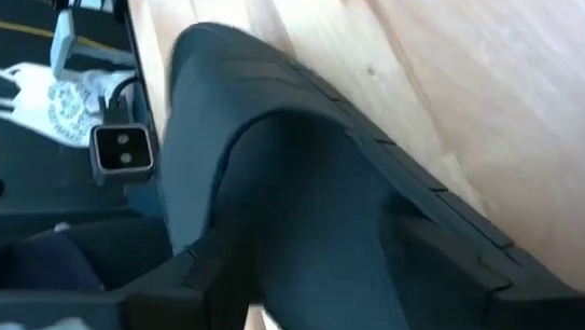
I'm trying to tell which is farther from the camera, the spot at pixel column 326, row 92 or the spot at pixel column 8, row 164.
The spot at pixel column 8, row 164.
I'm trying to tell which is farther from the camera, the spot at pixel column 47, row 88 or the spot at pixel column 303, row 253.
The spot at pixel column 47, row 88.
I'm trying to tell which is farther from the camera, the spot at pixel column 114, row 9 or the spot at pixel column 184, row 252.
The spot at pixel column 114, row 9.
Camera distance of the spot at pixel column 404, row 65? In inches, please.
Approx. 5.0 inches.
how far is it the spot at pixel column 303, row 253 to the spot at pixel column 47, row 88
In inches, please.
Approx. 52.2 inches.
